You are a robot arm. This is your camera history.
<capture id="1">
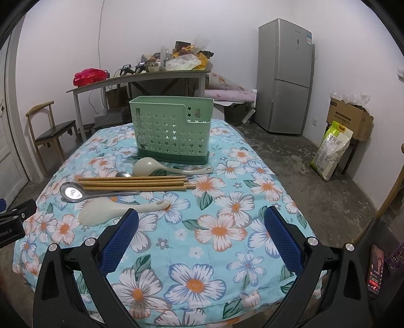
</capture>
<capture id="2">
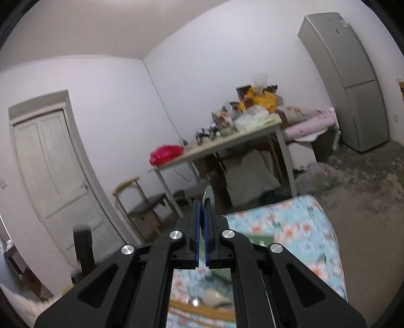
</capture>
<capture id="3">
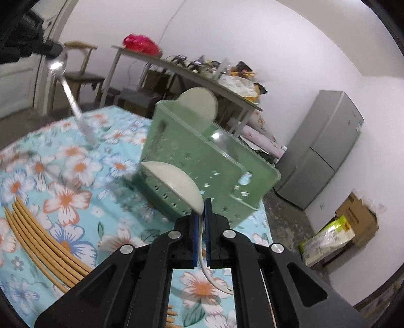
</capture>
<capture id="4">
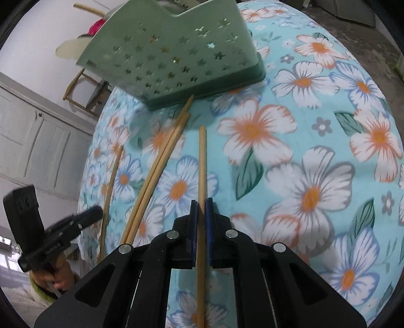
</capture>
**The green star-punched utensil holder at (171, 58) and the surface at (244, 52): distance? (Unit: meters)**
Just about 0.068 meters.

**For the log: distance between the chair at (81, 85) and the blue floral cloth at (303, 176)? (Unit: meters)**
Close to 1.849 meters.

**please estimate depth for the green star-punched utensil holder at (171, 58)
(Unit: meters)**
About 0.119 meters from the camera.

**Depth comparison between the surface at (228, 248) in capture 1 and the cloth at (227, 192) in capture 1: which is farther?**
Farther: the cloth at (227, 192) in capture 1

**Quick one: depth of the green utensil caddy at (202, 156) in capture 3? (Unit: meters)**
It's 0.169 meters away.

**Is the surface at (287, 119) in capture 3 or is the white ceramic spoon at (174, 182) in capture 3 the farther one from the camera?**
The farther one is the surface at (287, 119) in capture 3.

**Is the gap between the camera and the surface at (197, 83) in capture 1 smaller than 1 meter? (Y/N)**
N

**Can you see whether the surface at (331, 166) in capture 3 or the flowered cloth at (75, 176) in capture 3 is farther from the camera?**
The surface at (331, 166) in capture 3 sits farther back.

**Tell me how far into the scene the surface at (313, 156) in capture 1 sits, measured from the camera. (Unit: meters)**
1.457 meters from the camera.

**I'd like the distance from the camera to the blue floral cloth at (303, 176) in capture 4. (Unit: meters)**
I'd estimate 0.091 meters.

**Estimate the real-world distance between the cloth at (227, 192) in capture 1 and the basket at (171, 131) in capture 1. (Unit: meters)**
Approximately 0.164 meters.

